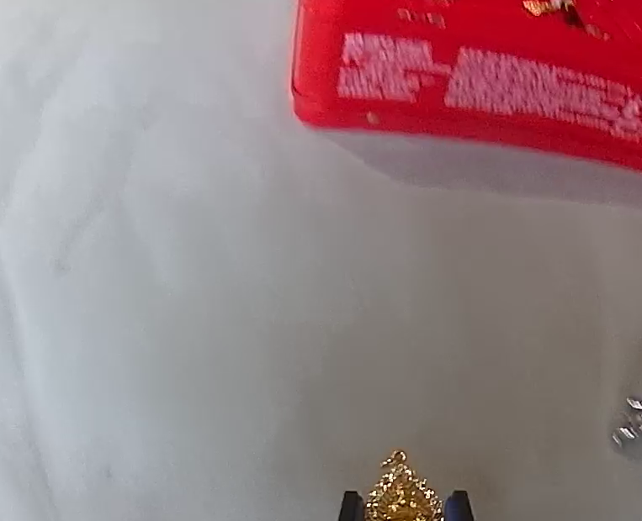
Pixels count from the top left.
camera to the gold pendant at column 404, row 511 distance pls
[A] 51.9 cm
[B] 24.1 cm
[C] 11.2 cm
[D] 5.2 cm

C

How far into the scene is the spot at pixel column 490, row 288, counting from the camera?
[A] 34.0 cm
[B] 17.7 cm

B

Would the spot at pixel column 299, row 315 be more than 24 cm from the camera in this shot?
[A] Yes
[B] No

B

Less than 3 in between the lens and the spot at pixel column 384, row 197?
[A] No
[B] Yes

A

